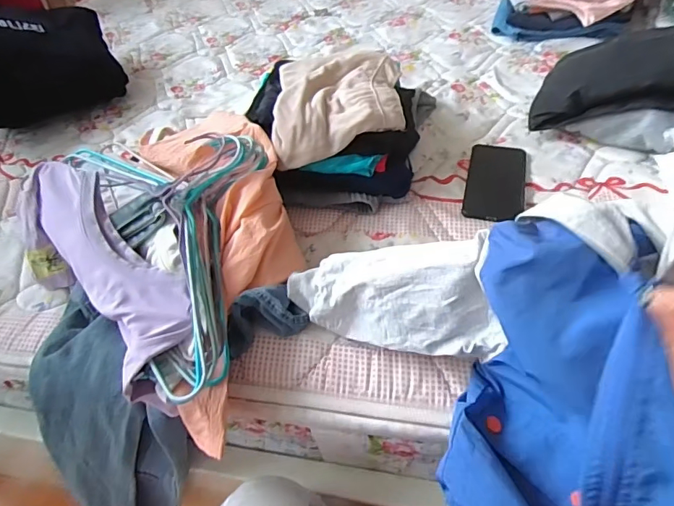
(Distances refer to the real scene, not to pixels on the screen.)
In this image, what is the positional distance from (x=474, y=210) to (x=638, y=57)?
34.4 cm

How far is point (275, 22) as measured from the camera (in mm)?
1096

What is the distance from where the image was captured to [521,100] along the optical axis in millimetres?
827

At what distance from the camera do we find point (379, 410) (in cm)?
47.1

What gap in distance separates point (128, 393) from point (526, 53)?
929 millimetres

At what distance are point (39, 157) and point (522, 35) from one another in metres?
0.934

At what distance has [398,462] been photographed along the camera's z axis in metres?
0.511

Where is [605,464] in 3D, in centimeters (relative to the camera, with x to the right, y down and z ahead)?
(20.4, 16.1, 37.2)

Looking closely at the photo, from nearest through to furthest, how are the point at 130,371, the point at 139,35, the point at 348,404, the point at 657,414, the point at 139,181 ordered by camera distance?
the point at 657,414 → the point at 130,371 → the point at 348,404 → the point at 139,181 → the point at 139,35

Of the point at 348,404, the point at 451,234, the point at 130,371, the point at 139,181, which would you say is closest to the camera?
the point at 130,371

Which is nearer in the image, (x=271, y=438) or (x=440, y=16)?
(x=271, y=438)

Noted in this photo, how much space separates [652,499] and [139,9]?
1.314 metres

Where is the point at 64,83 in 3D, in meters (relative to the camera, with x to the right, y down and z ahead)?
(-0.489, -0.302, 0.807)

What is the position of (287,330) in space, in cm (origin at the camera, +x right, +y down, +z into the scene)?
(-5.5, 8.4, 50.9)

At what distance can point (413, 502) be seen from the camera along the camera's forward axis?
540mm

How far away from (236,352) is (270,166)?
236mm

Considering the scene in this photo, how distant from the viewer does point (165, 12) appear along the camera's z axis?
44.37 inches

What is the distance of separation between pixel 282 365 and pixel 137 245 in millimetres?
207

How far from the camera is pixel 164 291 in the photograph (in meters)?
0.473

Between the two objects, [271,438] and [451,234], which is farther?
[451,234]

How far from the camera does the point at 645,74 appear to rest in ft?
2.183

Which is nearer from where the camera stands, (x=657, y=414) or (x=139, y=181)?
(x=657, y=414)

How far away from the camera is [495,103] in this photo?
830 mm
